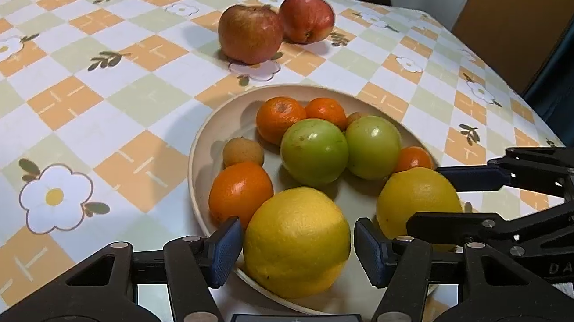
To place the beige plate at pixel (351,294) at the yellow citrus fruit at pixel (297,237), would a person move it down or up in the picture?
up

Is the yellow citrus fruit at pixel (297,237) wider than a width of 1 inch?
Yes

